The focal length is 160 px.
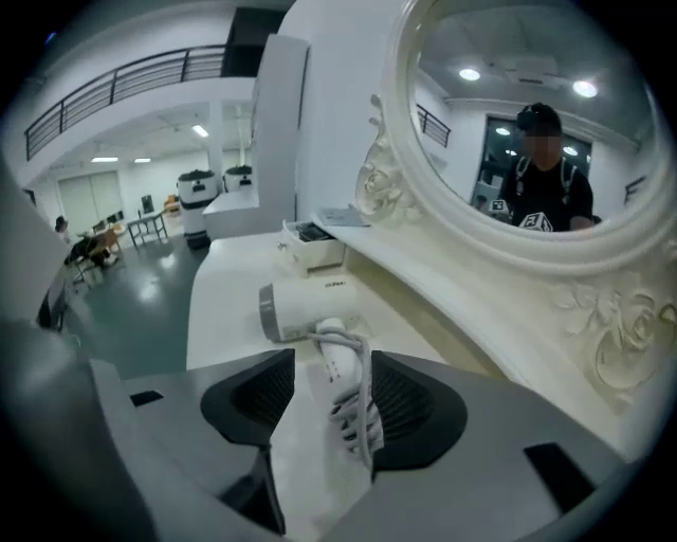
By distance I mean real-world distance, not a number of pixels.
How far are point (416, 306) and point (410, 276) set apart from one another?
10.8 centimetres

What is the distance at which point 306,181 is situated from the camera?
0.79m

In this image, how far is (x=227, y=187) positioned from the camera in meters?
1.84

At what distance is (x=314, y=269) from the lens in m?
0.33

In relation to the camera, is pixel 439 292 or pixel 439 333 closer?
pixel 439 292

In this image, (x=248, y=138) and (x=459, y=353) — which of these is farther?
(x=248, y=138)

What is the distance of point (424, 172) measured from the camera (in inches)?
9.49

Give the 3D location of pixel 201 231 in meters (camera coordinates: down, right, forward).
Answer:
(-0.566, -1.826, 1.729)

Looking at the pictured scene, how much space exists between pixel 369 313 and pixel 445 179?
0.27m

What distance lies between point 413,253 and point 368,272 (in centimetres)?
12.3

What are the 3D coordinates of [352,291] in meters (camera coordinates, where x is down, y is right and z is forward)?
(0.023, 0.019, 0.200)

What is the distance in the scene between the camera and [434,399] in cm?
4.3

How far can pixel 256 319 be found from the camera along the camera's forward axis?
22.6 centimetres

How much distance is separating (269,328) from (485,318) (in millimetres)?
250

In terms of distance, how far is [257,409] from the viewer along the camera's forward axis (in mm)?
54

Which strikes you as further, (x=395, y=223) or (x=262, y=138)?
(x=262, y=138)

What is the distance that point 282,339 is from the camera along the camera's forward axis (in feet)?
0.58
